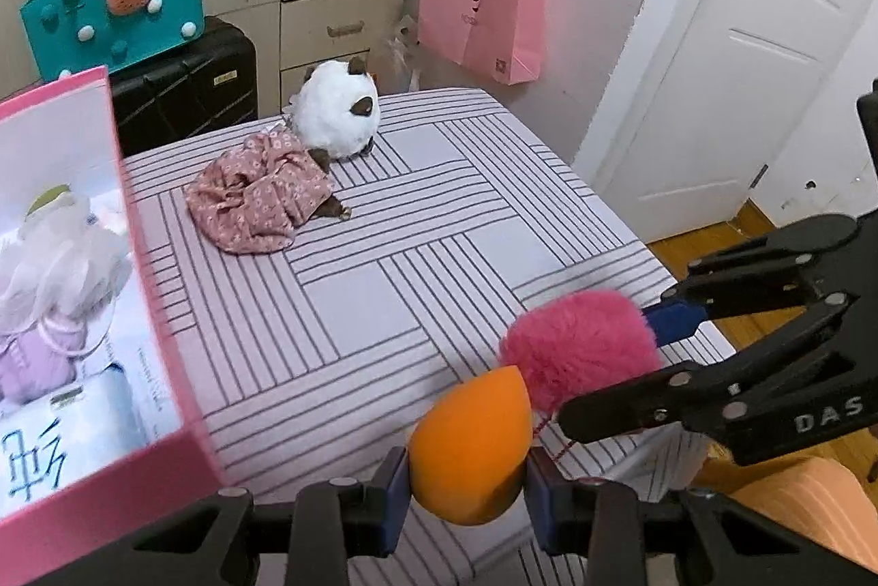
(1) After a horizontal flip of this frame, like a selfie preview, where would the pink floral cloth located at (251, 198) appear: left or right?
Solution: Right.
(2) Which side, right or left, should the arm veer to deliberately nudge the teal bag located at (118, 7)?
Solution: Left.
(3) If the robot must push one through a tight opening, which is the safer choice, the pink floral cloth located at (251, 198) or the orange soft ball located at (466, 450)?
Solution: The orange soft ball.
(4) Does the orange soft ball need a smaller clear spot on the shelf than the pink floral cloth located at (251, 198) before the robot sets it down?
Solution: Yes.
